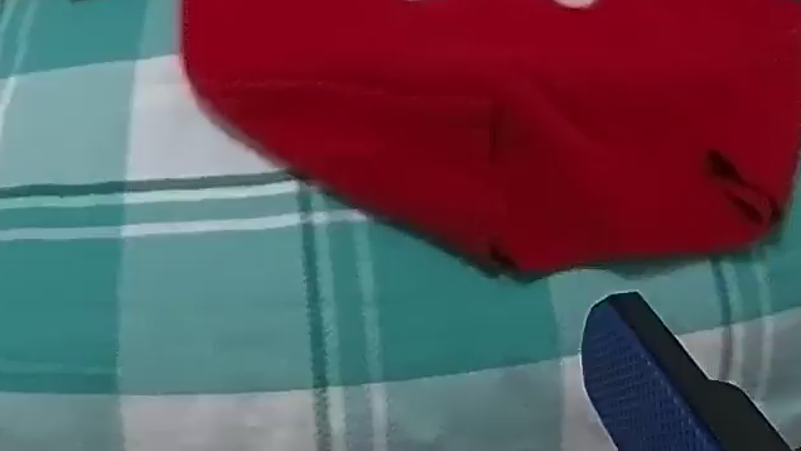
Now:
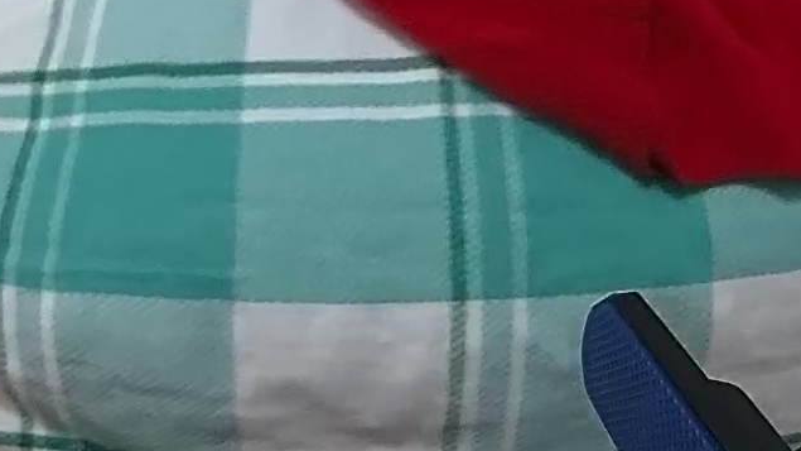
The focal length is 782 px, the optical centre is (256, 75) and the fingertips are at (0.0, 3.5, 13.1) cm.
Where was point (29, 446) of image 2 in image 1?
out of view
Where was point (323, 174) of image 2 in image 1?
[195, 281]
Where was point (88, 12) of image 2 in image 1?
out of view
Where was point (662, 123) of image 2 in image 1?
[504, 219]
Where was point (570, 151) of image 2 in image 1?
[419, 249]
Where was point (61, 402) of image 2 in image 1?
out of view
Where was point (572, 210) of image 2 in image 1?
[421, 301]
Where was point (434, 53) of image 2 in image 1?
[294, 167]
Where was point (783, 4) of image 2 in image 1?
[626, 97]
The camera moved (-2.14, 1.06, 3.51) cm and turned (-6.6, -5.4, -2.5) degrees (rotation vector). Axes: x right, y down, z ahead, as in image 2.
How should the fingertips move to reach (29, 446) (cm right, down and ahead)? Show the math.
Same point in image 1: out of view, so can't triangulate
Estimated depth ≈ 27.1 cm
Right of the camera ≈ -8.8 cm
Down from the camera ≈ 14.5 cm
From the fingertips = (right, down, depth) - fingertips = (-8.8, 14.5, 27.1) - (0.0, 3.5, 13.1) = (-8.8, 11.0, 14.0) cm
Is that point where the fingertips would close? no
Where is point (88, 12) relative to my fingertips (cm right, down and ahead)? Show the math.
Same point in image 1: out of view, so can't triangulate
Estimated depth ≈ 33.4 cm
Right of the camera = (x - centre x) · depth / focal length = (88 - 256) · 33.4 / 782 = -7.2 cm
Down from the camera = (y - centre y) · depth / focal length = (12 - 75) · 33.4 / 782 = -2.7 cm
From the fingertips = (right, down, depth) - fingertips = (-7.2, -2.7, 33.4) - (0.0, 3.5, 13.1) = (-7.2, -6.2, 20.3) cm
Is that point where the fingertips would close? no
